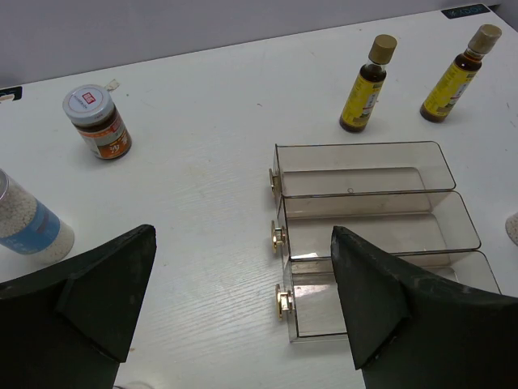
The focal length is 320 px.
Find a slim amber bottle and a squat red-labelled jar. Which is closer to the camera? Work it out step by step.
Slim amber bottle: pixel (438, 105), depth ≈ 50.7 cm
Squat red-labelled jar: pixel (91, 109), depth ≈ 41.2 cm
Compare the depths: 41.2 < 50.7
Closer: squat red-labelled jar
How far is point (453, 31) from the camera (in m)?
0.66
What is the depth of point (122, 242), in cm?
11.7
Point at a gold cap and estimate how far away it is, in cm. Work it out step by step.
Location: (384, 46)
Edges: (377, 62), (388, 35)
Size in the image = √((388 - 377)² + (62 - 35)²) = 29 px
Real size ≈ 3.6 cm
Depth = focal length · real size / size in the image = 320 · 3.6 / 29 = 39.7 cm
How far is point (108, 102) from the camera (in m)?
0.42
